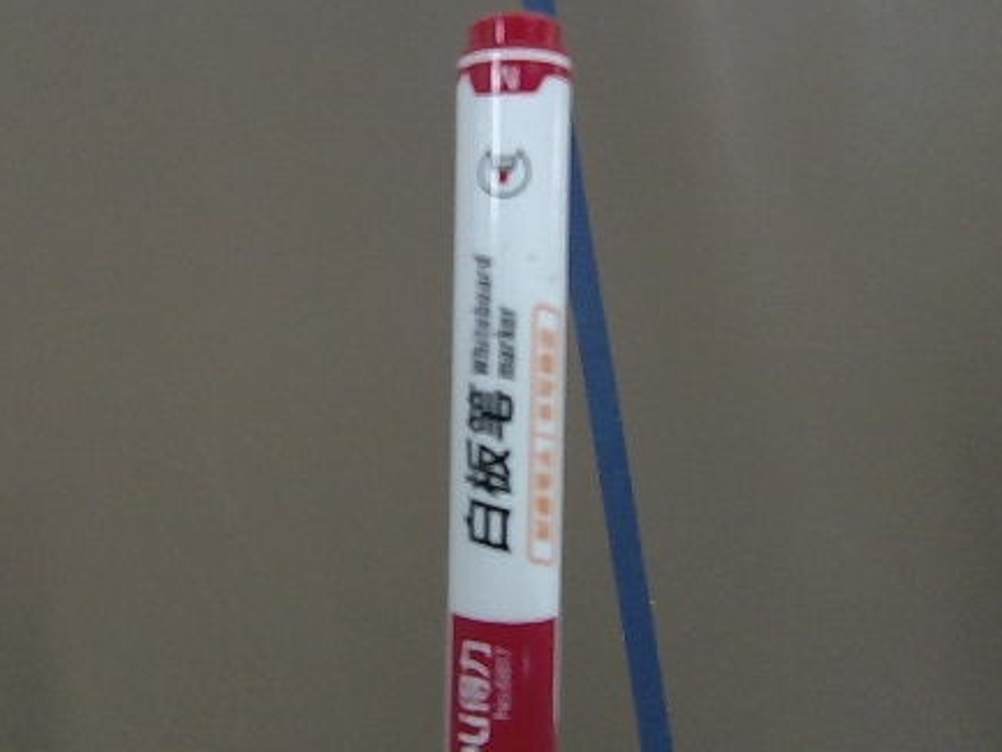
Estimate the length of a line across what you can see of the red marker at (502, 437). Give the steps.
True span ≈ 1.2 cm
Opposite edges: (453, 437), (561, 439)
Span in pixels = √((561 − 453)² + (439 − 437)²) = 108 px
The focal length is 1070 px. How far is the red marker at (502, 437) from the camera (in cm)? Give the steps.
Distance from the camera = focal length × true span / span in pixels = 1070 × 1.2 / 108 = 11.9 cm
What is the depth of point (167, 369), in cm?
32.9
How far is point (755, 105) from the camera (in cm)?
33.3
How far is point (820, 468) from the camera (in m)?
0.329
